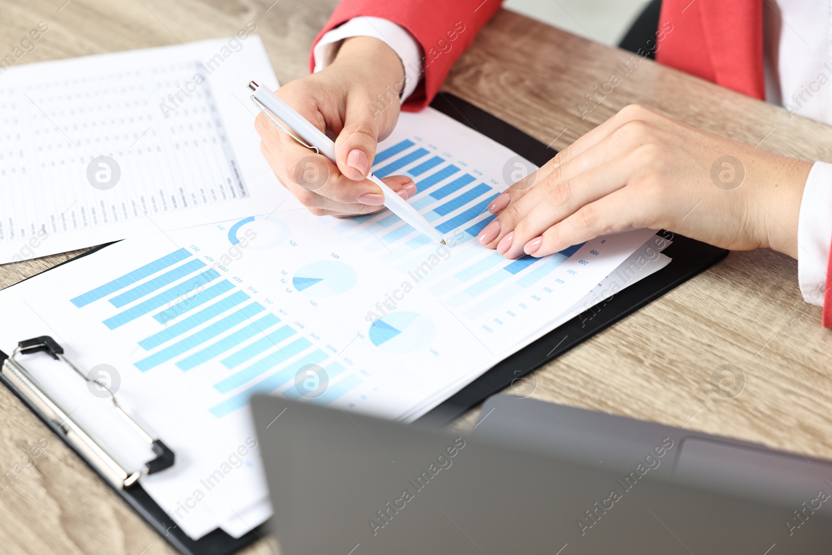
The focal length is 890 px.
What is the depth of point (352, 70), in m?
0.489
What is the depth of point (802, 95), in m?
0.546
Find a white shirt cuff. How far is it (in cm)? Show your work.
Location: (384, 36)
Endpoints: (324, 35), (420, 56)
Span in pixels = sqrt((420 - 324)^2 + (56 - 35)^2) = 98 px
Actual span: about 5.8 cm
Depth = focal length * actual span / span in pixels = 890 * 5.8 / 98 = 52.7 cm
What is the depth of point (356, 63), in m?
0.497
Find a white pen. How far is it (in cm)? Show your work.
Location: (328, 152)
Endpoints: (249, 86), (443, 242)
Span in pixels = sqrt((443 - 249)^2 + (242 - 86)^2) = 249 px
Actual span: about 11.9 cm
Depth = focal length * actual span / span in pixels = 890 * 11.9 / 249 = 42.5 cm
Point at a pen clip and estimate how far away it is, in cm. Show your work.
Location: (281, 126)
Endpoints: (251, 99), (320, 153)
Span in pixels = sqrt((320 - 251)^2 + (153 - 99)^2) = 88 px
Actual span: about 4.2 cm
Depth = focal length * actual span / span in pixels = 890 * 4.2 / 88 = 42.5 cm
